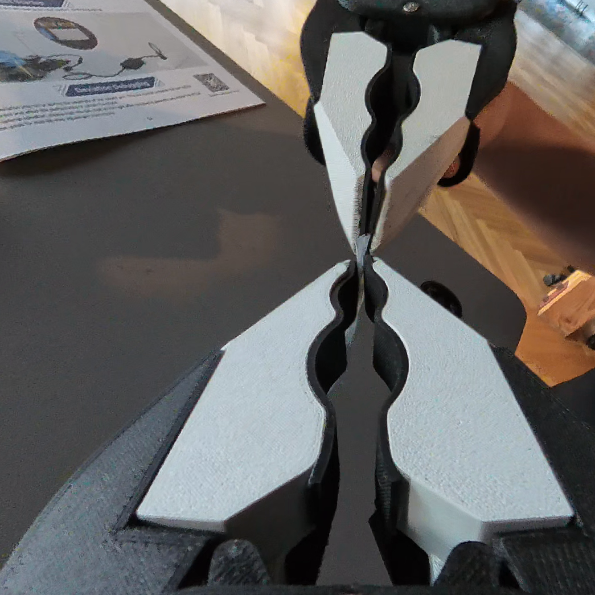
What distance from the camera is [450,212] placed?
8.459ft

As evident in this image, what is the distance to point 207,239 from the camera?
267 mm

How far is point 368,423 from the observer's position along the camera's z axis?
0.229 m

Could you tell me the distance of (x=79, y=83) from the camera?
0.306 meters

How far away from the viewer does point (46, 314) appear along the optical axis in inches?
8.21

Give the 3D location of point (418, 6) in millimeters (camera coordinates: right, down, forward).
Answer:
(53, -122, 189)

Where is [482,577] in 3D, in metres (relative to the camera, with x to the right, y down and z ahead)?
(0.024, 0.035, 0.054)

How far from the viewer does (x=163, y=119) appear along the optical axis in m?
0.315

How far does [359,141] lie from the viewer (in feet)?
0.542

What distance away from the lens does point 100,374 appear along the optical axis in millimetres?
200

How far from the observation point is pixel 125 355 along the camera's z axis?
0.684 feet
